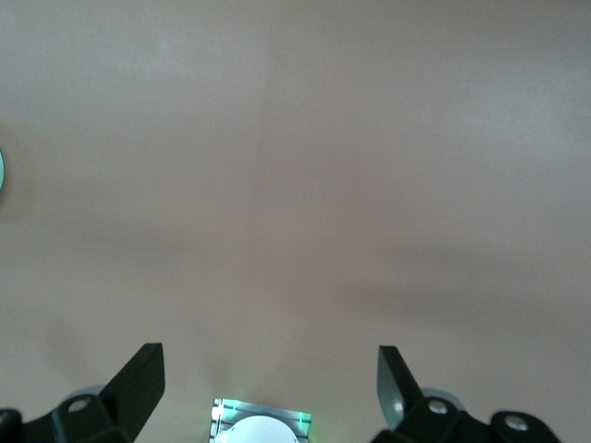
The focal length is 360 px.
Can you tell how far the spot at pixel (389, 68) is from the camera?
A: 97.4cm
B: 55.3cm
B

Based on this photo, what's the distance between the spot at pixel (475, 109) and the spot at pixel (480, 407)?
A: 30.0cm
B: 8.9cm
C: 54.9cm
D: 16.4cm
C

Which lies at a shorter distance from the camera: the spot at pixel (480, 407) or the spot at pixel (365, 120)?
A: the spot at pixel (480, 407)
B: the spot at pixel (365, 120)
B

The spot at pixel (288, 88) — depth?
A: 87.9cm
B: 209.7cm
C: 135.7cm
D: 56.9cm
D

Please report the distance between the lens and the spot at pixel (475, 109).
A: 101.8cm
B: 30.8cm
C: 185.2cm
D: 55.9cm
D

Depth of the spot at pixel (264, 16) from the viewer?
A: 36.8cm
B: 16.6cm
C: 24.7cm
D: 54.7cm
D

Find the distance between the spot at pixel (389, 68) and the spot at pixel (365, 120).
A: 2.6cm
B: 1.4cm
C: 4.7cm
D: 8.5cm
D

